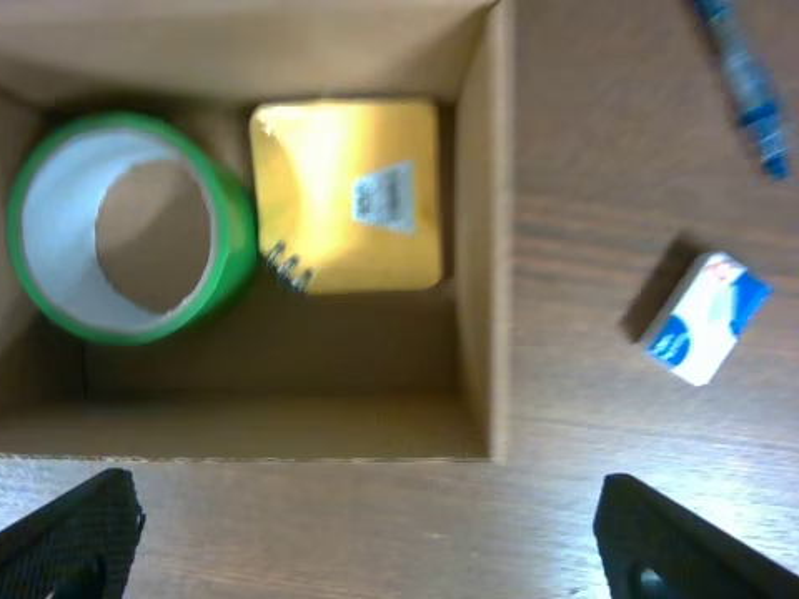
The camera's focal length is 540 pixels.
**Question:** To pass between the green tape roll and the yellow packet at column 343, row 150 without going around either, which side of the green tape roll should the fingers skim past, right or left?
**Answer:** right

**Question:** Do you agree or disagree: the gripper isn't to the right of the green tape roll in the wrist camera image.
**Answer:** disagree

